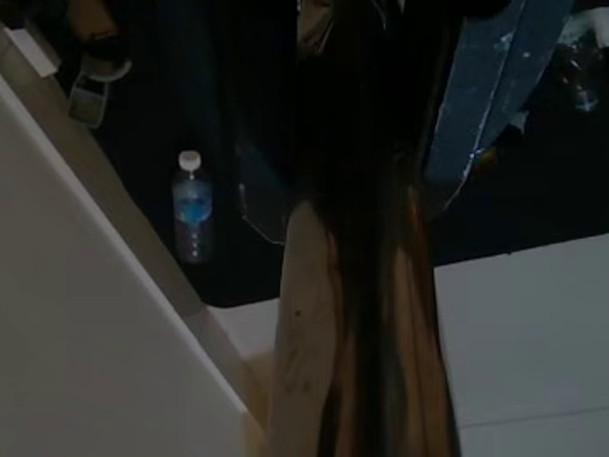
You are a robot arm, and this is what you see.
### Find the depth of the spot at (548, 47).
7 cm, roughly.

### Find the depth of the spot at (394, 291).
6 cm, roughly.

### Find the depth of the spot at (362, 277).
7 cm, roughly.

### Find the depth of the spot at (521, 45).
7 cm, roughly.

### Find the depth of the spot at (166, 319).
103 cm, roughly.

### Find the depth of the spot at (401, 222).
7 cm, roughly.

